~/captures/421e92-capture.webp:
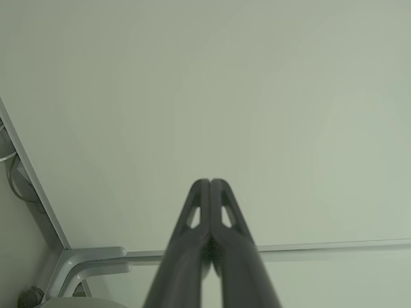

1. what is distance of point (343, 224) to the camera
0.829 m
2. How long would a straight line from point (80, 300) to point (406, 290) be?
1.007 m
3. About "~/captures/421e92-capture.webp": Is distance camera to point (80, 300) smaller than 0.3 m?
Nope
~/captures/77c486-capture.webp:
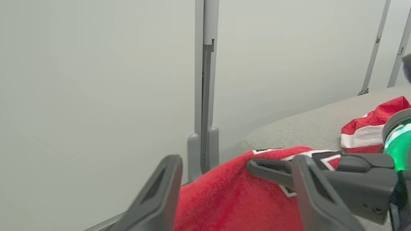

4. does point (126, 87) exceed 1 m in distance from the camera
Nope
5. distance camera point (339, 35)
1.165 m
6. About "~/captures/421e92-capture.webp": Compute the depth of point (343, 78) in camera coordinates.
0.610 m
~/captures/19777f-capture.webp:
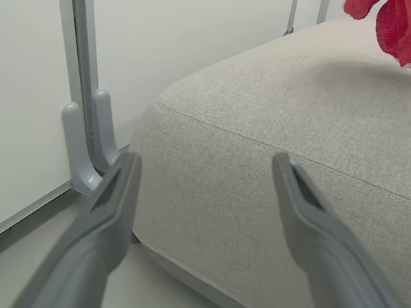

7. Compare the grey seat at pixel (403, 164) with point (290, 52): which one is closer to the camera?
The grey seat at pixel (403, 164)
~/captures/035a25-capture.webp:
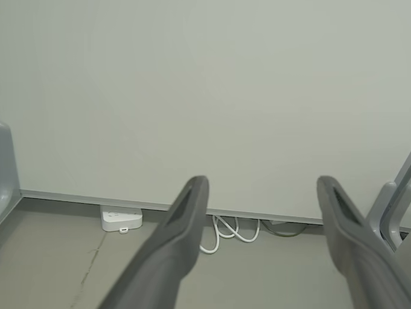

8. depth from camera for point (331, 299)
0.677 m
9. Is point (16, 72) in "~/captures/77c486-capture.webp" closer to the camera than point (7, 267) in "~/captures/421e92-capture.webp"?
Yep
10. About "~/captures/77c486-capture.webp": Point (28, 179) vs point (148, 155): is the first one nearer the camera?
Yep
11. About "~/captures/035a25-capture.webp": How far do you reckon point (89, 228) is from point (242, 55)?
0.554 m
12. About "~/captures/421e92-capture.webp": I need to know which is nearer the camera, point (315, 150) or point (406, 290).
Point (315, 150)
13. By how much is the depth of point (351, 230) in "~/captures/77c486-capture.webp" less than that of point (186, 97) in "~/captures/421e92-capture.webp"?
0.573 m
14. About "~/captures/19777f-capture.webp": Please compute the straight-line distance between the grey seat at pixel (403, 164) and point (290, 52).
0.323 m
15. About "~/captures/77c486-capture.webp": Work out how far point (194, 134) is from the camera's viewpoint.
0.847 m
